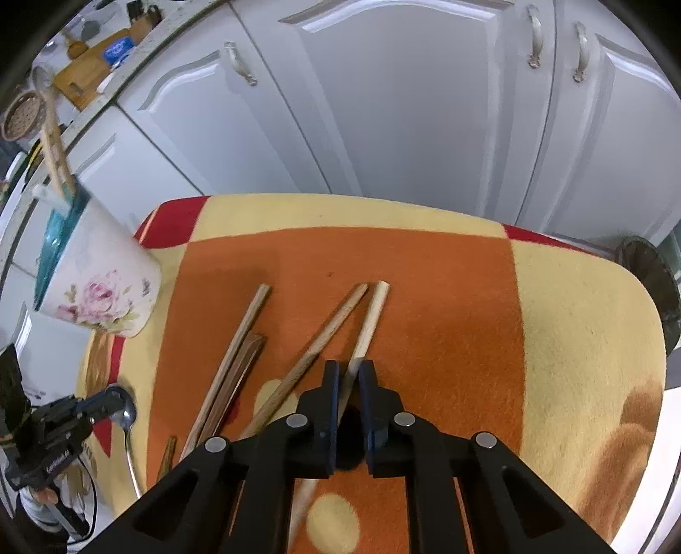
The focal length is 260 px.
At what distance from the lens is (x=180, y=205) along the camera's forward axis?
0.851 feet

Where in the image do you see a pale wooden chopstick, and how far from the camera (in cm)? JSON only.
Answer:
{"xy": [368, 324], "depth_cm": 13.3}

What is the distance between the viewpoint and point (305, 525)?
10.3cm

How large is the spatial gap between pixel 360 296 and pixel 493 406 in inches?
3.57

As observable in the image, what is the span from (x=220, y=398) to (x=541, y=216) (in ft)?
2.083

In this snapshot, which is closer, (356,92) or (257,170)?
(356,92)

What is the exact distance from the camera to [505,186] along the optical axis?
406 mm

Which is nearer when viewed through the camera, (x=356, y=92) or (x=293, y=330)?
(x=293, y=330)

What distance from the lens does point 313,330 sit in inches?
5.73

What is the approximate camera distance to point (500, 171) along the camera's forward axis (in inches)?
14.98

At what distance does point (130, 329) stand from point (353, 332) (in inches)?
8.43

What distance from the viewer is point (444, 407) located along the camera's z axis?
0.363 feet

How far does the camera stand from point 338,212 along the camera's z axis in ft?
0.563

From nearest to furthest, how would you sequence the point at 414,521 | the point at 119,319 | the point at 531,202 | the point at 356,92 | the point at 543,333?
the point at 414,521 < the point at 543,333 < the point at 119,319 < the point at 356,92 < the point at 531,202

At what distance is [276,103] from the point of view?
36.8 cm

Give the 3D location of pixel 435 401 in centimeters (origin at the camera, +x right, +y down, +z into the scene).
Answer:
(4.4, 4.7, 11.3)

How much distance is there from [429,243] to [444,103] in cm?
33.1

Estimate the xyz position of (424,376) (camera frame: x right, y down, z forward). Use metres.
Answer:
(0.039, 0.036, 0.119)
